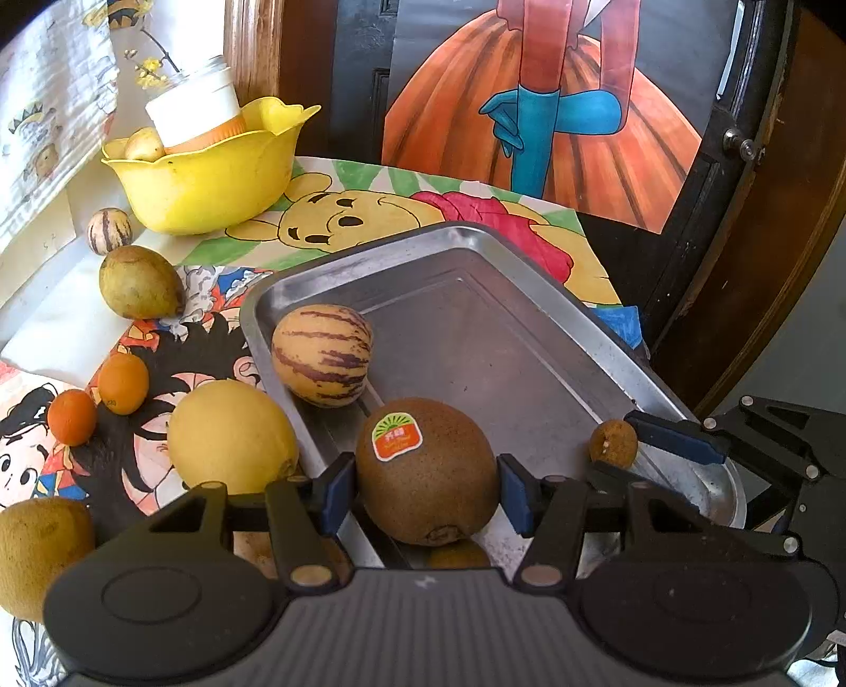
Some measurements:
Side to side, the width of the striped fruit at x=321, y=344 is about 46 mm.
Comparing the striped fruit at x=321, y=344 with the brown kiwi at x=433, y=494, the nearer to the camera is the brown kiwi.
The true width of the brown kiwi at x=433, y=494 is 50 mm.
The z-distance from the camera to the yellow bowl is 261 mm.
